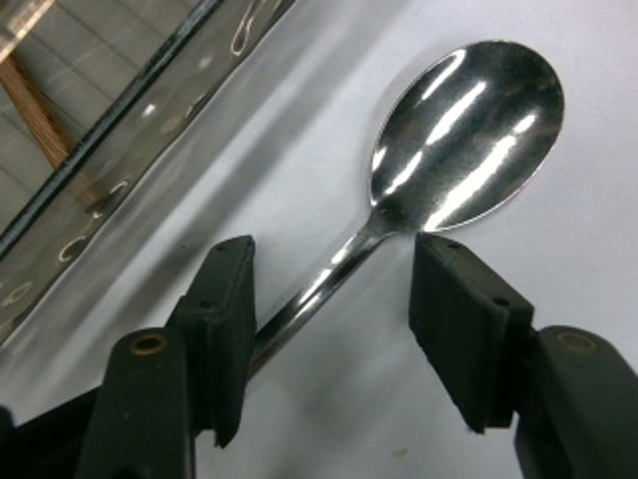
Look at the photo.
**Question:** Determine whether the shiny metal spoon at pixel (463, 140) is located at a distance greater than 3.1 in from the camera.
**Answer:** yes

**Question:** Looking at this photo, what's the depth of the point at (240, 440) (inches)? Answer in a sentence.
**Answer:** It's roughly 4.2 in from the lens.

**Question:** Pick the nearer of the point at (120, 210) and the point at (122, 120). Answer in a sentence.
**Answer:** It looks like the point at (122, 120) is nearer.

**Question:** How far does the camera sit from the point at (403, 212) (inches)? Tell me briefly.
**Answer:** Estimated at 4.3 in.

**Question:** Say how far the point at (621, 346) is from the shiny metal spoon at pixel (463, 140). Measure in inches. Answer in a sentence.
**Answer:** It's about 2.6 in.

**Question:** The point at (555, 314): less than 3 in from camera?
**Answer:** no

